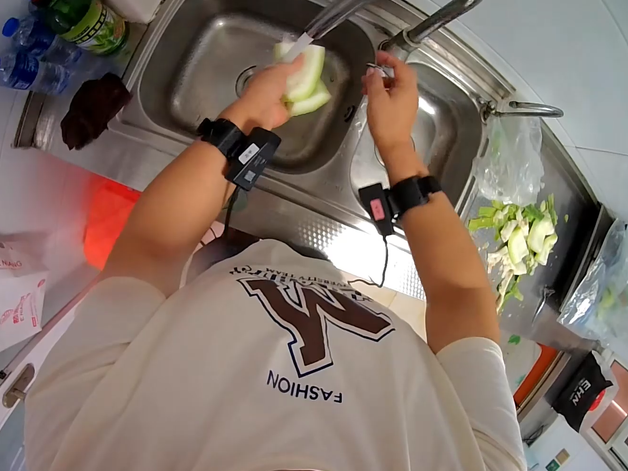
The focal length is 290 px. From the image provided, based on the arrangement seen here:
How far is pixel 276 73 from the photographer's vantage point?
0.33 m

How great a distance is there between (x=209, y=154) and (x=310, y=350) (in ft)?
0.76

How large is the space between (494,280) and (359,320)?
1.835ft

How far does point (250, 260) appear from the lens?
1.410 feet

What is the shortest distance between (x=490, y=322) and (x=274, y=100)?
0.37 meters

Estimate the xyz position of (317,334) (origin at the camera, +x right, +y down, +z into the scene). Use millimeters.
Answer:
(3, 85, 243)

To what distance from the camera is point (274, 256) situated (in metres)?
0.45

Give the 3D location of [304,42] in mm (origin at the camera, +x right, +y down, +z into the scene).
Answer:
(-8, -232, 293)

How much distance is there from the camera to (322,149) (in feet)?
2.11

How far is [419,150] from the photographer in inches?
26.51

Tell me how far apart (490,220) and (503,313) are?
28.6 centimetres

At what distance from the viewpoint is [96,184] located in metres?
0.67

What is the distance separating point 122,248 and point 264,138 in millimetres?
196

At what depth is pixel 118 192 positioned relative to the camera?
707 millimetres

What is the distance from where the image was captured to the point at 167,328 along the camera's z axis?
19.7 centimetres

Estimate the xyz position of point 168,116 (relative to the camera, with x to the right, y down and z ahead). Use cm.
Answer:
(-32.7, -27.3, 56.0)

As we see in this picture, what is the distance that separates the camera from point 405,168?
33.6 cm
